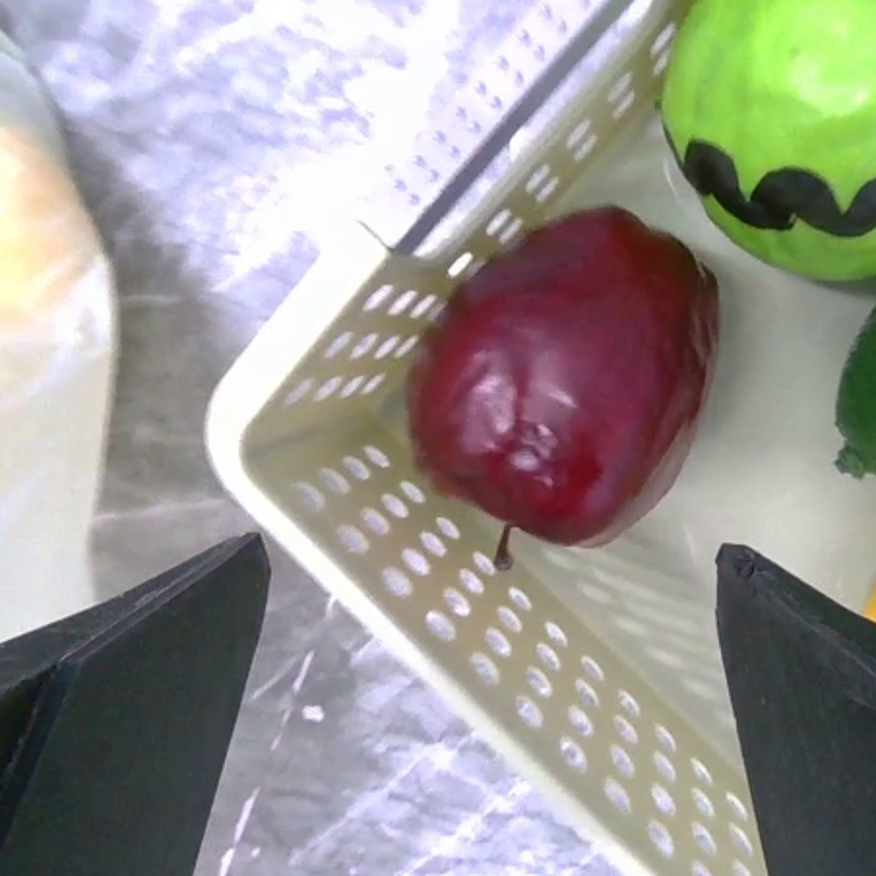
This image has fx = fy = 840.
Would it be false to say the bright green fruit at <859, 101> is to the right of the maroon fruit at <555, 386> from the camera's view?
no
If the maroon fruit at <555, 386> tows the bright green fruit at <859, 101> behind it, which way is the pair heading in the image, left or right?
left
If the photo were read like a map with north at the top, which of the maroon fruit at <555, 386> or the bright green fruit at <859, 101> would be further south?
the maroon fruit
